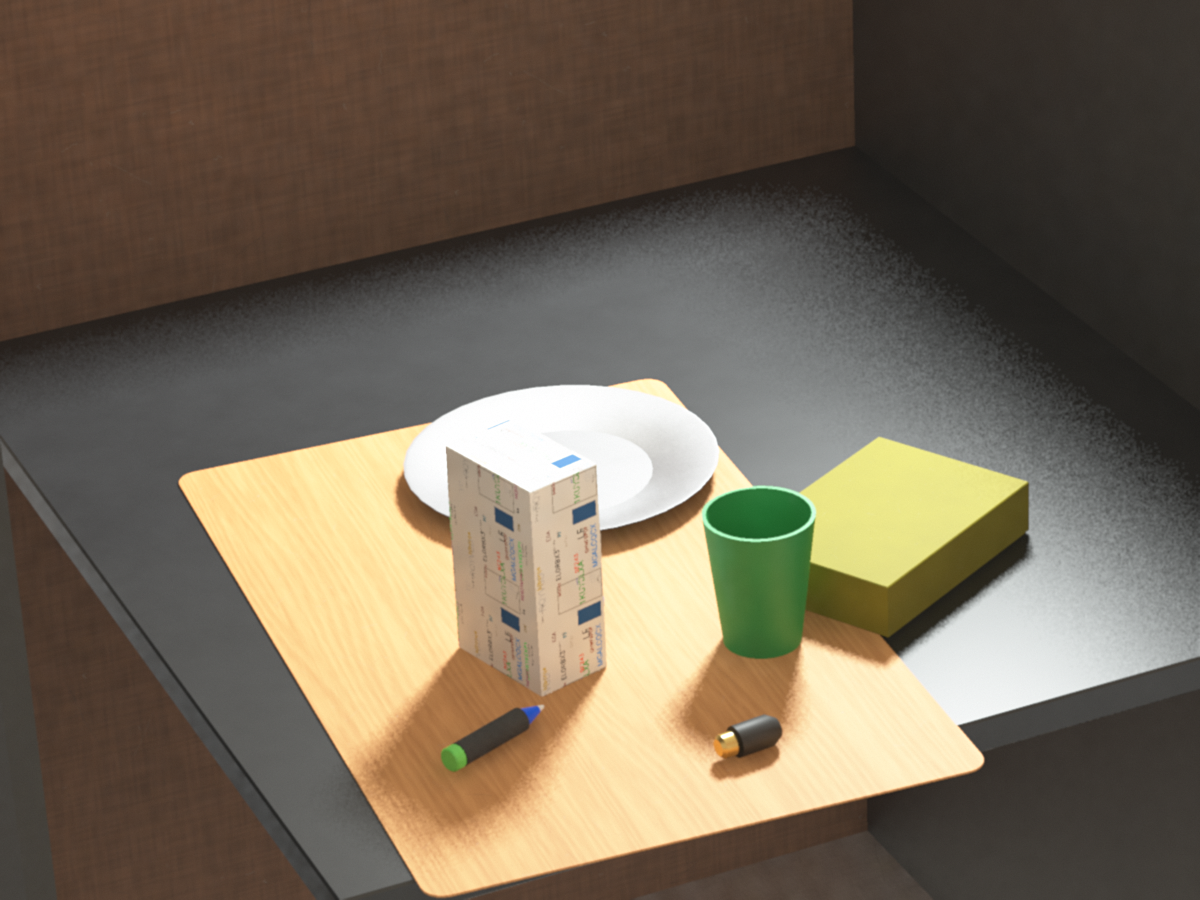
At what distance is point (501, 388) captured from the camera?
355.0 cm

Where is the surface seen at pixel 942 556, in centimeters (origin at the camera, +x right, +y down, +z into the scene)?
(25.4, 7.9, 319.6)

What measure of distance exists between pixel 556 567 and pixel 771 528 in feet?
0.600

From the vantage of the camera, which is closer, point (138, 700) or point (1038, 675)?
point (1038, 675)

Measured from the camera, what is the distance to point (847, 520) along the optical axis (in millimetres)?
3234

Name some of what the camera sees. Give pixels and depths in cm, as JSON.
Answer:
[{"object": "box", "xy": [526, 556], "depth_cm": 306.2}, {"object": "marker", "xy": [488, 737], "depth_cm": 303.6}]

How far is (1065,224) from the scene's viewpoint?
360.2 centimetres

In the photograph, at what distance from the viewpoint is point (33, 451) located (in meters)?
3.488

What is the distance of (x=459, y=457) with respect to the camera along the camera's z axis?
3089 millimetres

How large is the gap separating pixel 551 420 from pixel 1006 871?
0.799 meters

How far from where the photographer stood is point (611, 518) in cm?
331.5

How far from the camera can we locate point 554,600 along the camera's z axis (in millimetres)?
3084

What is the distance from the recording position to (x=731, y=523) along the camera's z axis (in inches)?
124.33

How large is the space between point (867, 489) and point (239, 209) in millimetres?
716

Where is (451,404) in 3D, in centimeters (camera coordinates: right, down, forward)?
(-12.2, -3.7, 352.9)

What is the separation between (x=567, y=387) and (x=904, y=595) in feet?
1.478

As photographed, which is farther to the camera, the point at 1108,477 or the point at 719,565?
the point at 1108,477

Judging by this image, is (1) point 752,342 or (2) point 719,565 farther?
(1) point 752,342
